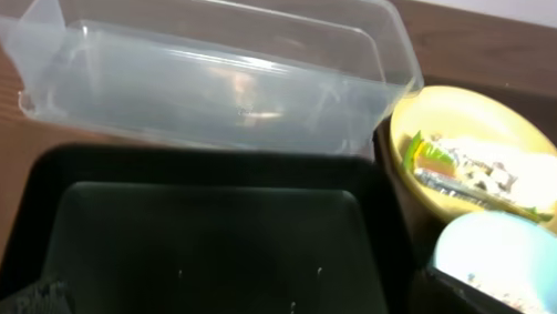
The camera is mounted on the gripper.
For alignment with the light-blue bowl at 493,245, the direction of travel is right.
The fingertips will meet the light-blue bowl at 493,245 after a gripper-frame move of 0.200m right, 0.109m down and 0.151m forward.
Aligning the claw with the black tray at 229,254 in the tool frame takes 0.006m left and 0.111m down.
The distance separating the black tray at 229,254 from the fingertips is 0.181m.
